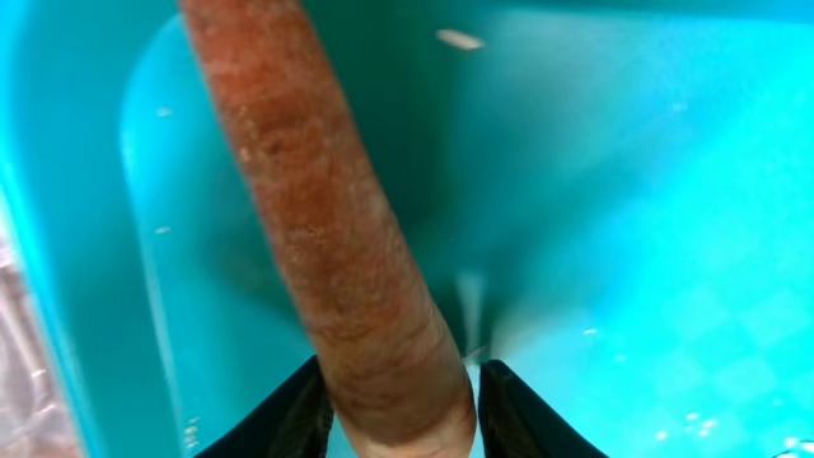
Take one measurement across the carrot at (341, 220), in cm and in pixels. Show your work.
Actual size ≈ 2.3 cm
Opposite edges: (272, 248), (387, 202)
Size in the image = √((387 − 272)² + (248 − 202)²) = 124 px
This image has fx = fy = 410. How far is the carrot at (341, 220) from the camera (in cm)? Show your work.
Distance = focal length × actual size ÷ size in the image = 410 × 2.3 ÷ 124 = 7.6 cm
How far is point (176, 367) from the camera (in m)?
0.110
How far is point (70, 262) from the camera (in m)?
0.089
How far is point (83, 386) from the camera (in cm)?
9.9
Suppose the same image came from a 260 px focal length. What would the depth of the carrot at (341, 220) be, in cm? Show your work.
Distance = focal length × actual size ÷ size in the image = 260 × 2.3 ÷ 124 = 4.8 cm
